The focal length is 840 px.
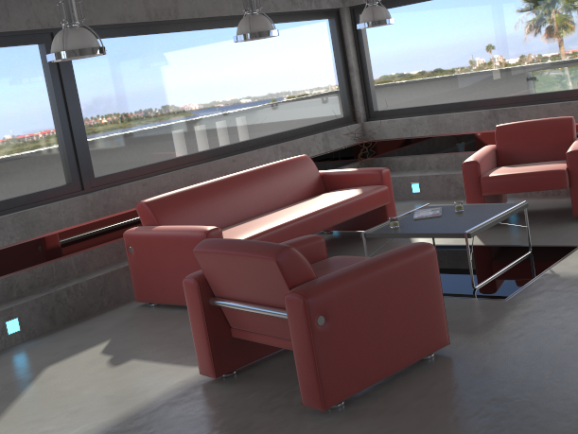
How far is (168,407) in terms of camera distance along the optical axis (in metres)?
4.90

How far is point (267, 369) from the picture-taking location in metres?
5.23

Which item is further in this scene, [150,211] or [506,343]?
[150,211]

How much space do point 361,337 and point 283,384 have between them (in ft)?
2.31

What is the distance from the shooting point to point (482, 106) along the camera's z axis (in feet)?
32.0

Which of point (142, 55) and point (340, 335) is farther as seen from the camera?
point (142, 55)

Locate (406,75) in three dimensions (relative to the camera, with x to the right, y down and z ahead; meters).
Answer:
(1.47, -1.78, 10.40)

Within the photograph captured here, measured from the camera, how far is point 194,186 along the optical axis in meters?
7.66

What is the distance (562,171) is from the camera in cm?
747

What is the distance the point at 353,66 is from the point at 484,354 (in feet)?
21.2

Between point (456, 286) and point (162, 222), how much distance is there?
2.56m

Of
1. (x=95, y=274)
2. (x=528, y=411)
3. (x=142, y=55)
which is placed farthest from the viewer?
(x=142, y=55)

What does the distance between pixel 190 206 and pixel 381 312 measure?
3271 mm

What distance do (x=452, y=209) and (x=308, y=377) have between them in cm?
303

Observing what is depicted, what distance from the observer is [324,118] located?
10465mm

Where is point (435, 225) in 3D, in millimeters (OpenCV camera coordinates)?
(1138, 67, 6459)

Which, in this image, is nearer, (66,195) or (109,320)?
(109,320)

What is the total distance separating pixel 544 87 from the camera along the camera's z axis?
30.4 feet

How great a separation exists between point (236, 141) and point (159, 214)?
2.28 m

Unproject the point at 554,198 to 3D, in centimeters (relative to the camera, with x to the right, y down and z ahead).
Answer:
(284, -20, 879)

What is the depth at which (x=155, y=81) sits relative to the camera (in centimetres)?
845

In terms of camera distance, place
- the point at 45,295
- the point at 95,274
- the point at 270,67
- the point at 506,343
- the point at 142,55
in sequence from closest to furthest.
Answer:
the point at 506,343, the point at 45,295, the point at 95,274, the point at 142,55, the point at 270,67

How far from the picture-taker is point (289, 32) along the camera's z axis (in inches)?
392
